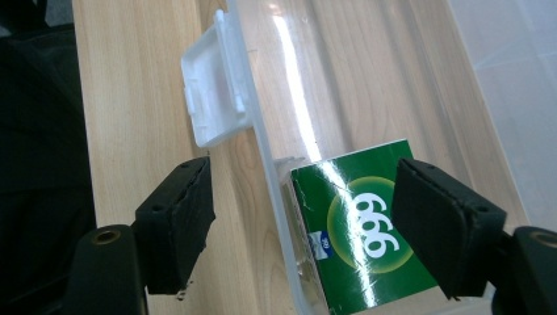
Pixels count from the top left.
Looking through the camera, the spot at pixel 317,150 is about 9.7 in away.
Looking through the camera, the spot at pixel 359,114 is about 10.0 in away.
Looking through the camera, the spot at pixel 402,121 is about 10.1 in away.
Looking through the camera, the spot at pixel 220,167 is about 9.4 in away.
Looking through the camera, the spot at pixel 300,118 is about 9.9 in away.
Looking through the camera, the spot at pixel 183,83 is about 9.9 in away.
